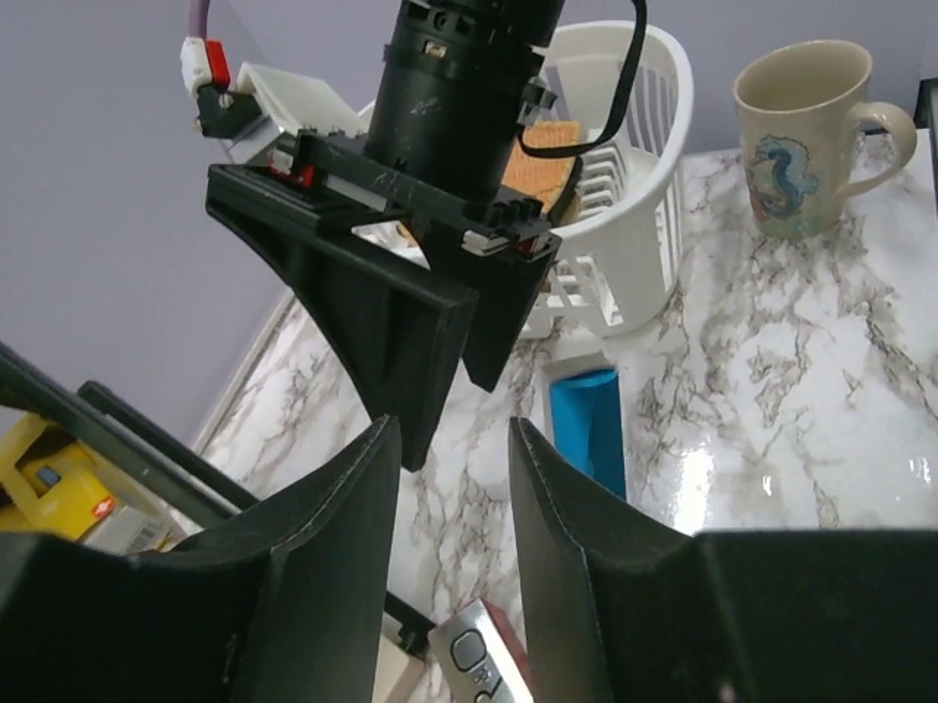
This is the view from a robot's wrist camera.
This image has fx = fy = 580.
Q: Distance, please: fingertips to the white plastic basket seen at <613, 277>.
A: I'd put it at 333 mm.
